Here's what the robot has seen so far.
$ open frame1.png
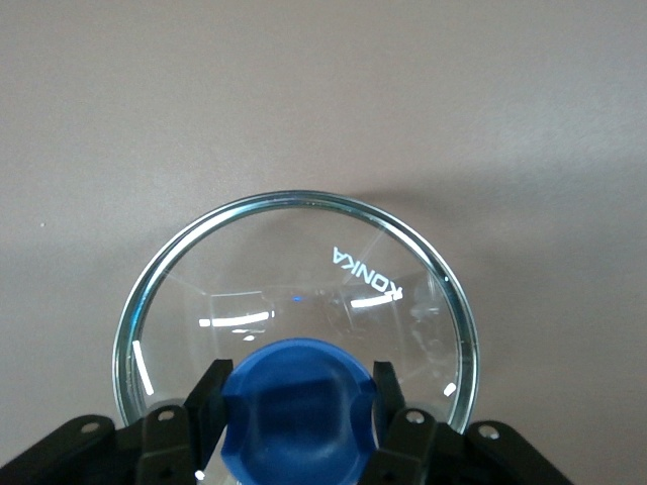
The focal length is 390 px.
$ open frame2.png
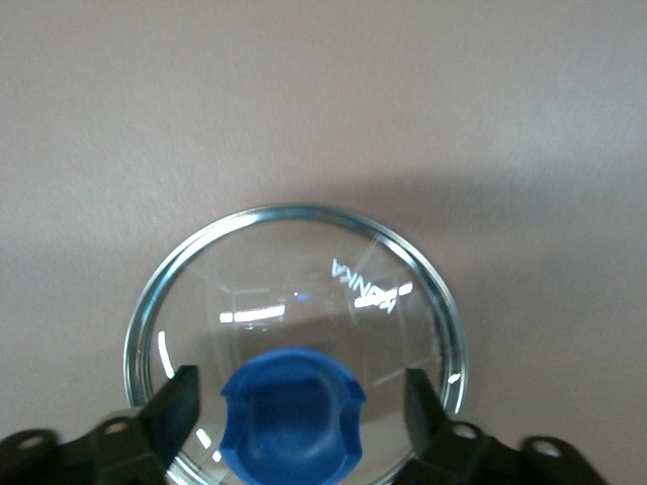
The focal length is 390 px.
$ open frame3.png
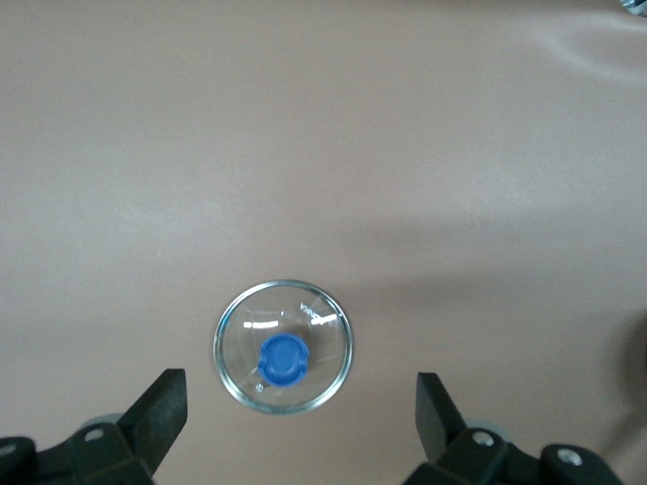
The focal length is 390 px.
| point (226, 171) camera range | 19.0 inches |
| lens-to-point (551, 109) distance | 20.1 inches |
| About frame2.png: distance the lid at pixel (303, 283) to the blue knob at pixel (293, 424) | 2.7 inches |
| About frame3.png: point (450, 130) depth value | 19.8 inches |
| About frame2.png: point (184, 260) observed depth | 7.8 inches |
